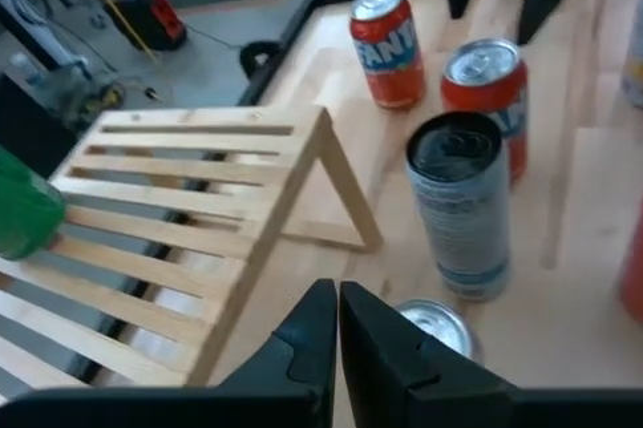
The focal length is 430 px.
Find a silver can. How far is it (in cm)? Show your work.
Position in the image: (457, 164)
Edge pixels: (418, 206), (508, 205)
Span in the image = sqrt((508 - 418)^2 + (206 - 205)^2) = 90 px
Actual span ≈ 5.4 cm
Distance = focal length * actual span / span in the image = 430 * 5.4 / 90 = 25.8 cm
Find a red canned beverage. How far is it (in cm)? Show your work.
Position in the image: (380, 21)
Edge pixels: (357, 54), (417, 41)
Span in the image = sqrt((417 - 357)^2 + (54 - 41)^2) = 61 px
Actual span ≈ 6.3 cm
Distance = focal length * actual span / span in the image = 430 * 6.3 / 61 = 44.4 cm
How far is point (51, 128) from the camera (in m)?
2.448
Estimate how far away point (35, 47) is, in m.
3.006
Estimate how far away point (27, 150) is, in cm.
219.0
